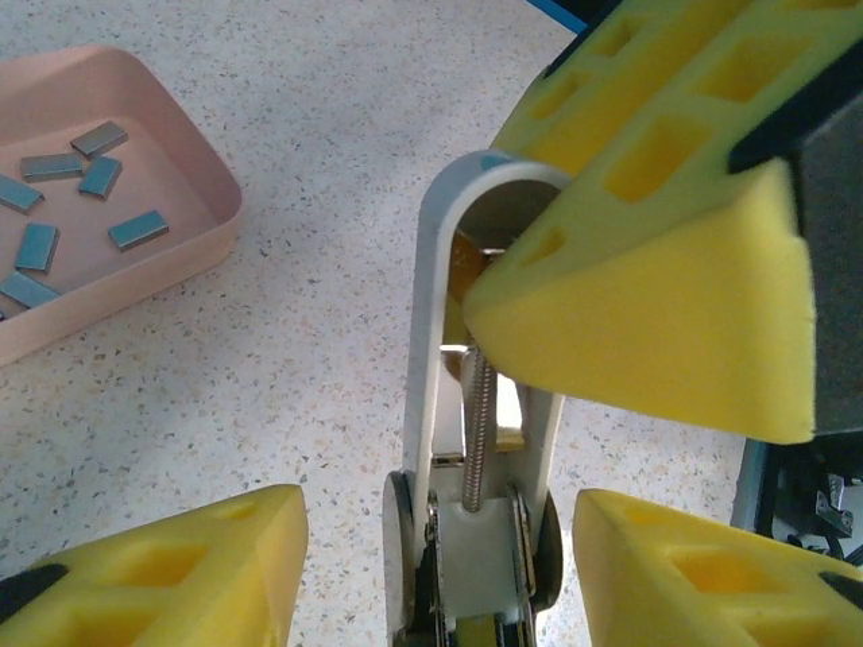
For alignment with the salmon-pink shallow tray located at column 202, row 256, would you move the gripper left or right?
Left.
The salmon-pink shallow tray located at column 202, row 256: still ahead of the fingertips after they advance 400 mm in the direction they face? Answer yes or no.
No.
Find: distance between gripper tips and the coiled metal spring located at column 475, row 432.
2.2 cm.
